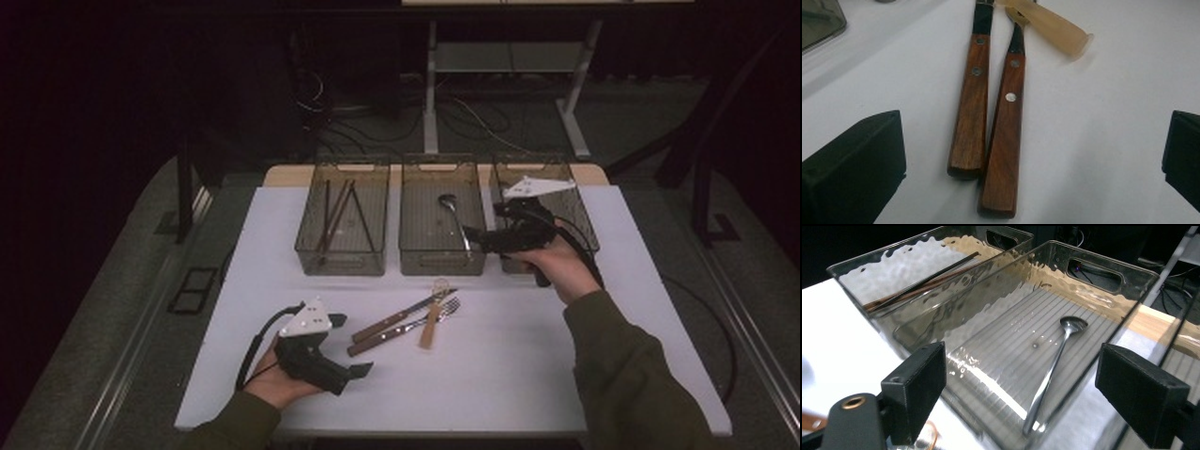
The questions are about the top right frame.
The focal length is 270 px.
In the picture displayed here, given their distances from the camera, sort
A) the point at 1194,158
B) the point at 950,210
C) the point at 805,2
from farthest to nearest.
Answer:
1. the point at 805,2
2. the point at 950,210
3. the point at 1194,158

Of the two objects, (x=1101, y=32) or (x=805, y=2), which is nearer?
(x=805, y=2)

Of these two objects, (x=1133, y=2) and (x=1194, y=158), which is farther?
(x=1133, y=2)

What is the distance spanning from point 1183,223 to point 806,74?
0.215 m

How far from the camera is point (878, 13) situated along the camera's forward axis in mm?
196

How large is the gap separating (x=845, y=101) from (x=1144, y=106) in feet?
0.579

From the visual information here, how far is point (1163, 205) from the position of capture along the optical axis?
5.12 inches

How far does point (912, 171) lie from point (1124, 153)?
0.111m

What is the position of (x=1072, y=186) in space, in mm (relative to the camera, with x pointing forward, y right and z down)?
(132, 35, 36)

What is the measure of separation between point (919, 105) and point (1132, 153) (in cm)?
12.1

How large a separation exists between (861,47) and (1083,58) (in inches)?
5.86

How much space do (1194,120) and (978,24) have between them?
0.150 metres

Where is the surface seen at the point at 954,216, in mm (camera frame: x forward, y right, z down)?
(120, -20, 45)

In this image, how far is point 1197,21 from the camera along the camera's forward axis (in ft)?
0.751

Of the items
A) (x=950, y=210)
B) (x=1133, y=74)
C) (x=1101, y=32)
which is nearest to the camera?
(x=950, y=210)

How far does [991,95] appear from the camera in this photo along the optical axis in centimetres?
16.0

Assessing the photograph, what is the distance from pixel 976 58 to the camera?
162 mm

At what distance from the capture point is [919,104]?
5.99 inches

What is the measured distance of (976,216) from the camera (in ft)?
0.396

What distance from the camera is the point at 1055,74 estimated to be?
175mm

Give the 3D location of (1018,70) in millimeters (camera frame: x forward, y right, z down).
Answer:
(161, 11, -25)

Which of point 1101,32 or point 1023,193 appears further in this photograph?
point 1101,32

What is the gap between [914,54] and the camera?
0.573 feet
